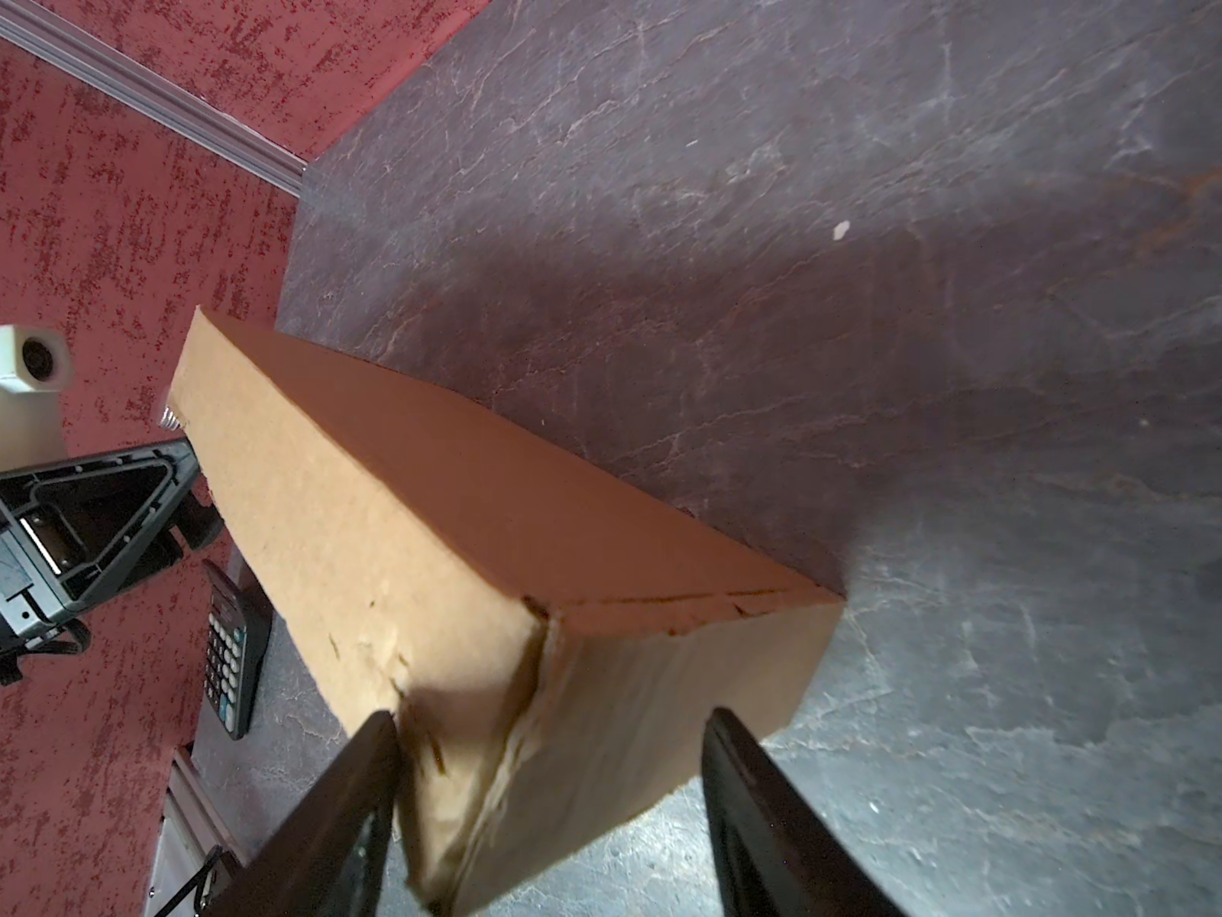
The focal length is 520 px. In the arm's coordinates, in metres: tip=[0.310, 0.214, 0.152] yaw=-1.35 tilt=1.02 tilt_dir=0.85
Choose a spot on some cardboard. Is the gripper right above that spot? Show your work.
Cardboard: pixel (500, 597)
Spot straight below the gripper: (539, 739)
Offset right in the picture ≈ 0.009 m (measured in the arm's xy plane; from this camera angle, the point appears left of the landing spot)
Offset up in the picture ≈ 0.024 m
Picture right, in the arm's axes = (cos(yaw), sin(yaw)) = (cos(-1.35), sin(-1.35)) = (0.219, -0.976)
Picture up, in the arm's axes = (-sin(yaw), cos(yaw)) = (0.976, 0.219)
Move = offset right × picture right + offset up × picture up = 0.009 × (0.219, -0.976) + 0.024 × (0.976, 0.219) = (0.025, -0.004) m
Goal = tip + move = (0.310, 0.214) + (0.025, -0.004) = (0.335, 0.210) m
Distance to move = √(0.025² + (-0.004)²) = 0.025 m
Lined up (within 0.02 m)? 0.025 ≥ 0.02, so no
